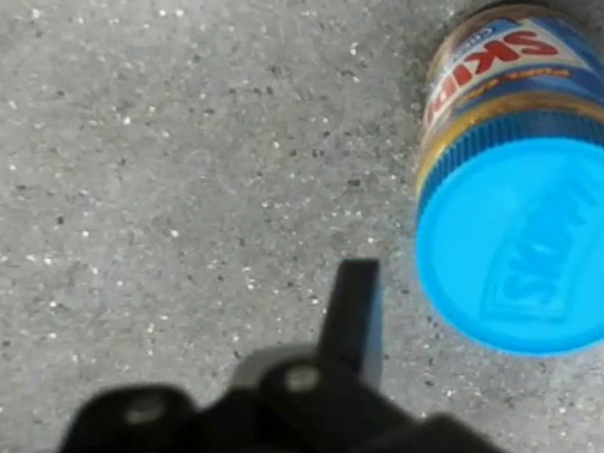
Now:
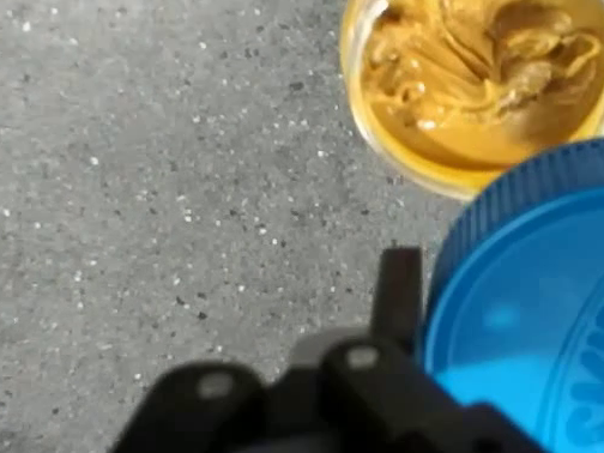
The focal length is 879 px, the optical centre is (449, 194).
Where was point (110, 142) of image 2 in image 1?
[189, 218]
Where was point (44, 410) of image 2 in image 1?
hidden
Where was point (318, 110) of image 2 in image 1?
[371, 204]
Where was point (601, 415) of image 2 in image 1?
out of view
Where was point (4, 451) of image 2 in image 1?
out of view
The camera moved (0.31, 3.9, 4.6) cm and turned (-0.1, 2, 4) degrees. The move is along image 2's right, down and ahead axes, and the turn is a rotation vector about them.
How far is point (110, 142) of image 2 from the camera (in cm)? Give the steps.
In image 1: (189, 218)
Lens distortion: small
Corrected for the turn = (189, 218) rotated by (0.1, -2, -4) degrees = (158, 236)
Parallax in y = 236 - 142 = 94 px
Pixels from centre = 236 - 194 = 42 px
Depth = (focal length * move down - pixels from centre * move ahead) / parallax = (879 * 3.9 - 42 * 4.6) / 94 = (3428.1 - 193.2) / 94 = 3234.9 / 94 = 34.4 cm
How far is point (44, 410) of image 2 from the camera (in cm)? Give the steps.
In image 1: hidden, so can't triangulate
Depth: about 39.6 cm
